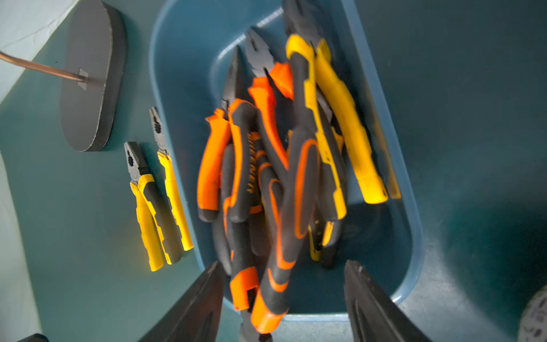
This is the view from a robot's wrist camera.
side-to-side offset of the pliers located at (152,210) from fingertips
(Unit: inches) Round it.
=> left by 7 inches
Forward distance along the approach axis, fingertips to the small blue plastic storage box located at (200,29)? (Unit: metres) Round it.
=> 0.16 metres
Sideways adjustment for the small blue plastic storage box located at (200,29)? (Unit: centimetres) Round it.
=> left by 8 centimetres
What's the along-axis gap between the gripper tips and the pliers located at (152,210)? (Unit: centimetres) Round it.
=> 15 centimetres
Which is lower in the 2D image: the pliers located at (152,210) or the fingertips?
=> the fingertips
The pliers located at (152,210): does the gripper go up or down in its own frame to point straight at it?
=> down
